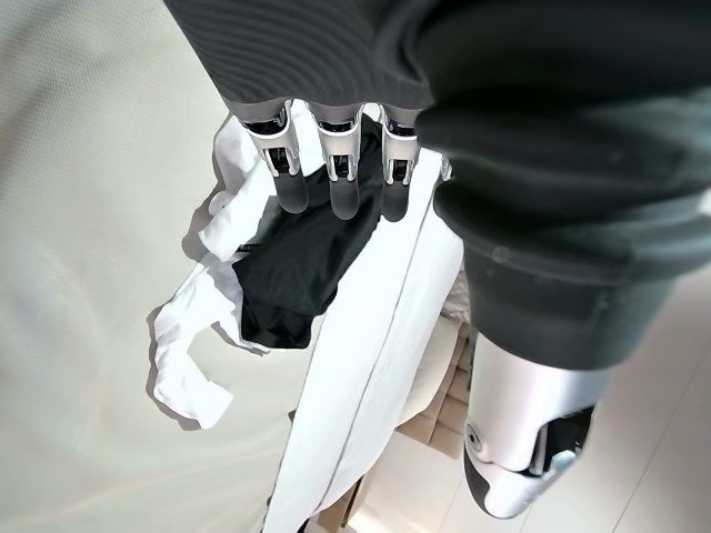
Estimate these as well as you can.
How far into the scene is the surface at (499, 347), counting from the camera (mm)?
69 mm
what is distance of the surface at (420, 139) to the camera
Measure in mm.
67 mm
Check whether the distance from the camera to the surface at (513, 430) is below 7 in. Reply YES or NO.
YES
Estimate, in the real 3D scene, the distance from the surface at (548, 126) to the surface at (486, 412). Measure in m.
0.059 m
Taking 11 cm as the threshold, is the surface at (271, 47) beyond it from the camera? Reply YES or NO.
NO
